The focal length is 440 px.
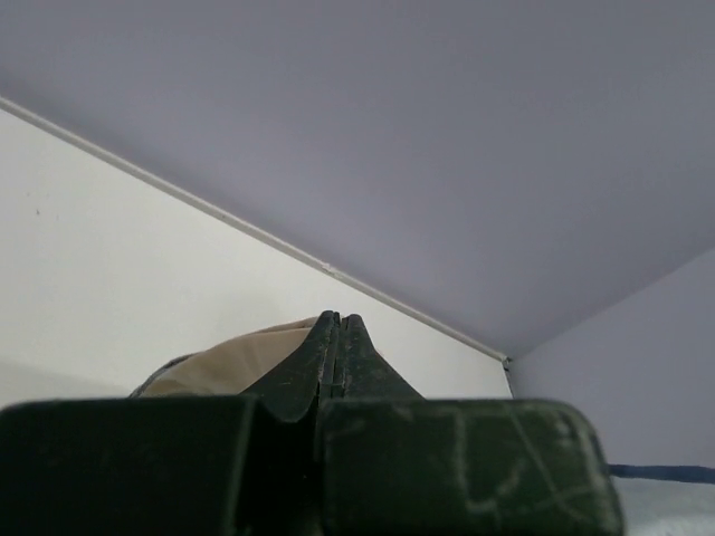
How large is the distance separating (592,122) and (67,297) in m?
0.714

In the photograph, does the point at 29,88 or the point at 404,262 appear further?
the point at 404,262

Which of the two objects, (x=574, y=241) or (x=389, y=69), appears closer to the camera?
(x=389, y=69)

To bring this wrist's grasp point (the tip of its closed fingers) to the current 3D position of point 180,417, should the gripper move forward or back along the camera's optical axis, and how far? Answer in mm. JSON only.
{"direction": "back", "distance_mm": 116}

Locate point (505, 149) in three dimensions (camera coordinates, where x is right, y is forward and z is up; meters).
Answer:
(0.220, 0.660, 0.190)

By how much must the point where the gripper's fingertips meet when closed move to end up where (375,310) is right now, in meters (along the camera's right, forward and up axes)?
(0.034, 0.664, -0.052)

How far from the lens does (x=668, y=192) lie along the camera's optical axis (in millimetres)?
722

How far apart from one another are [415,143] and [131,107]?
40.5cm

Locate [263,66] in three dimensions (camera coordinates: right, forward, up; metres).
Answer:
(-0.128, 0.568, 0.272)

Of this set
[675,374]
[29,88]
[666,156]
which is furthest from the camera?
[675,374]

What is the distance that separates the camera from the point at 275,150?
2.146ft

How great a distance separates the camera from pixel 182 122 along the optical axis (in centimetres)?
61.9

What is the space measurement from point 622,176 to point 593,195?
0.050 m

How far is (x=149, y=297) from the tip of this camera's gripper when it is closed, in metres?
0.446

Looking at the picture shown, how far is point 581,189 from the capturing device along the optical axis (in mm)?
715

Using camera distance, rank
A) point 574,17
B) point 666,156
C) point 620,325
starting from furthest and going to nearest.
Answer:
point 620,325, point 666,156, point 574,17

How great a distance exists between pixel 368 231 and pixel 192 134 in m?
0.320

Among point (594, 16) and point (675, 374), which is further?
point (675, 374)

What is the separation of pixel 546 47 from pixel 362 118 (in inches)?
10.04

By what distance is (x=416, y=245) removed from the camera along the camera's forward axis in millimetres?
796

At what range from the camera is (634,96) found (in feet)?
1.977

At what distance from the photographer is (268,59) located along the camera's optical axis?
1.842 ft

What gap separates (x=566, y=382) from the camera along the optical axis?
37.02 inches

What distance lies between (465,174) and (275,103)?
30.8cm

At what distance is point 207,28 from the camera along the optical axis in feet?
1.750

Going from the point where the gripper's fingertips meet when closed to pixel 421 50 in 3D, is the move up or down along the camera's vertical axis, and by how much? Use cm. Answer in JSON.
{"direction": "up", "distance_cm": 30.3}

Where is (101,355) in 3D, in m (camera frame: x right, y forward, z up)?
(-0.266, 0.444, -0.083)
